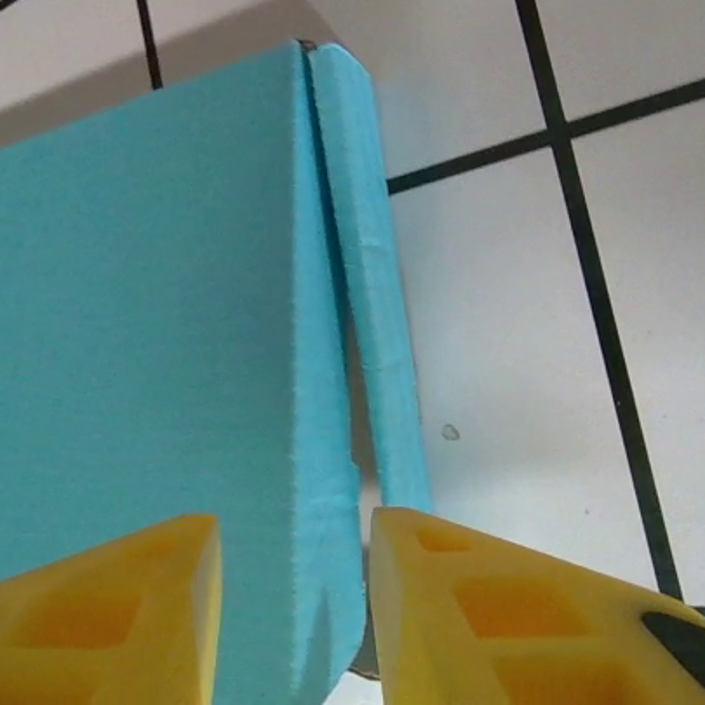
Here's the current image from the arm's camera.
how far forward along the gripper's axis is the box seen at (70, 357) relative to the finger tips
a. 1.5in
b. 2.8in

b

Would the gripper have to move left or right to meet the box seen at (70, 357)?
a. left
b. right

a

